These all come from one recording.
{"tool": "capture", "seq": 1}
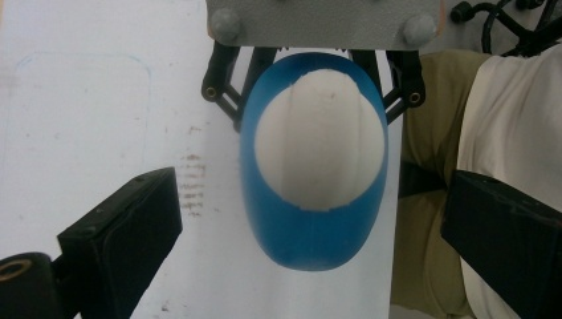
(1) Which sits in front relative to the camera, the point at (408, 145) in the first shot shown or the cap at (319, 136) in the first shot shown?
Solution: The cap at (319, 136) in the first shot shown.
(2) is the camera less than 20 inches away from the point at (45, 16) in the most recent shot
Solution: Yes.
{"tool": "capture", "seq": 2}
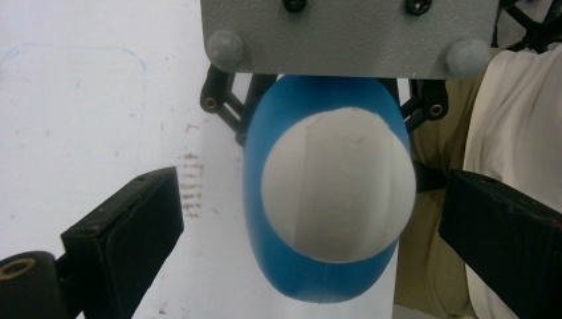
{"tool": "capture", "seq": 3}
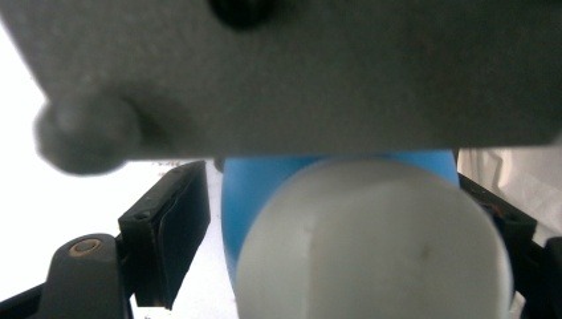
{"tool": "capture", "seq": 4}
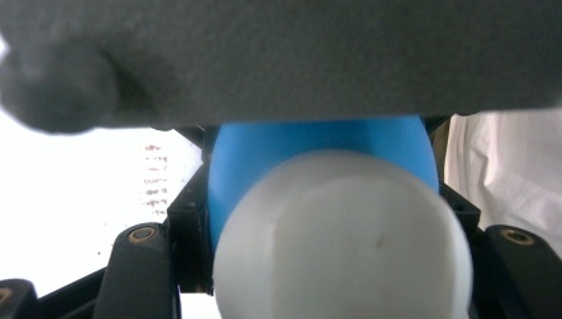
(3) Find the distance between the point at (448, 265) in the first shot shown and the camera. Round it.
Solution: 15 inches.
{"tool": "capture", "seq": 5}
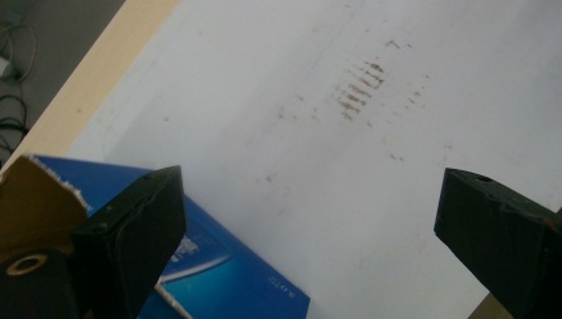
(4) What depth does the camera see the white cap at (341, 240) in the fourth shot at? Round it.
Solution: 2 inches.
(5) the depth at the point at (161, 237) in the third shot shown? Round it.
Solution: 3 inches.
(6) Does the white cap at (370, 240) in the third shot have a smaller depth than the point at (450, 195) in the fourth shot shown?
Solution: Yes.
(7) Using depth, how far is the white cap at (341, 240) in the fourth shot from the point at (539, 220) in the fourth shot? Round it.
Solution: 13 inches.
